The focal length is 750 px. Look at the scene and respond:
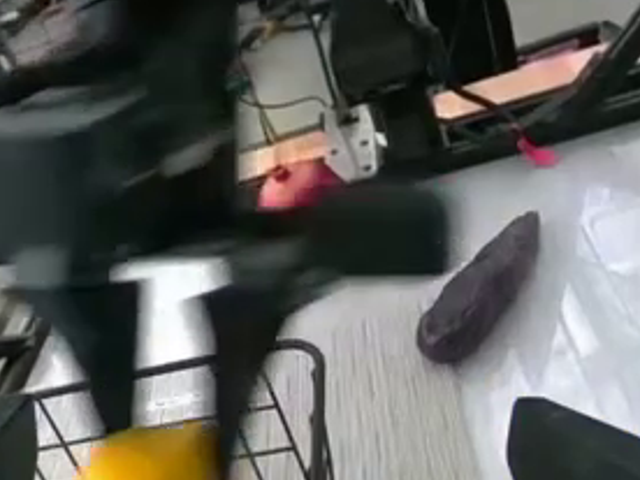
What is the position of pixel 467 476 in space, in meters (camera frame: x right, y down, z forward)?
(0.078, 0.128, 0.413)

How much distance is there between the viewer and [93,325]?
9.21 inches

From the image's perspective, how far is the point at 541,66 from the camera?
0.790 meters

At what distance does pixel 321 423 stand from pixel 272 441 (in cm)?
17.0

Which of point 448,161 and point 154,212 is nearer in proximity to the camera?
point 154,212

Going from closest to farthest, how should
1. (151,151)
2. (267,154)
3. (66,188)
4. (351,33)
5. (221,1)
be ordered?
(66,188) < (151,151) < (221,1) < (351,33) < (267,154)

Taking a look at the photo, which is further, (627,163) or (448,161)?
(448,161)

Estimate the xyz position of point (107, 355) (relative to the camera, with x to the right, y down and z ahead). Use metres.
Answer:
(-0.071, 0.038, 0.241)

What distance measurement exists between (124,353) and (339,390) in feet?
0.892

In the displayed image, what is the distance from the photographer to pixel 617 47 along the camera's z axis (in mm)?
643

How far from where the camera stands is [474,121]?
719 millimetres

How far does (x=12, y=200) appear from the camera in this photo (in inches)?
7.02

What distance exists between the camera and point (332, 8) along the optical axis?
1.983 ft

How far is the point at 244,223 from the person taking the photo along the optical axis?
0.745ft

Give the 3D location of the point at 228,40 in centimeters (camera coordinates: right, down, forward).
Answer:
(-3.0, -6.3, 24.0)

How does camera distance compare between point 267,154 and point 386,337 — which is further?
point 267,154

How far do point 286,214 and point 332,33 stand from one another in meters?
0.432

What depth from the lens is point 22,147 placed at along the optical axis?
0.170 metres

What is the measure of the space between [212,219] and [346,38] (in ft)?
1.349

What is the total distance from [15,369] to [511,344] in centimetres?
40.9

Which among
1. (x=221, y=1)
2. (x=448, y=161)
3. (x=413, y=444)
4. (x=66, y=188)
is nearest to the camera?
(x=66, y=188)

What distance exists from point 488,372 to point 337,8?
30.3cm

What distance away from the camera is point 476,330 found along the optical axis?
490 mm
